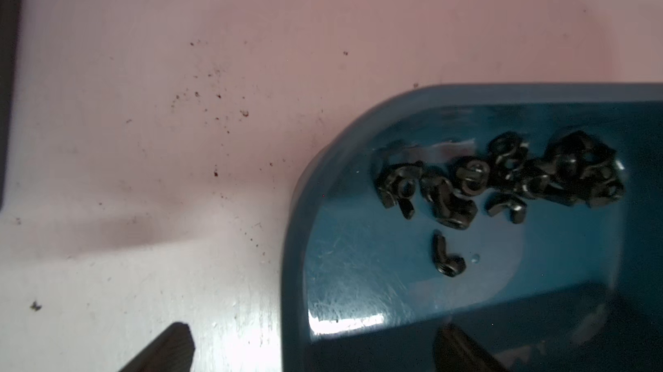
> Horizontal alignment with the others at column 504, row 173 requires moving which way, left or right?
right
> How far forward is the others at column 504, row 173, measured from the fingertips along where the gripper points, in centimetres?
7.8
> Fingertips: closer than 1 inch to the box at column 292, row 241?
No
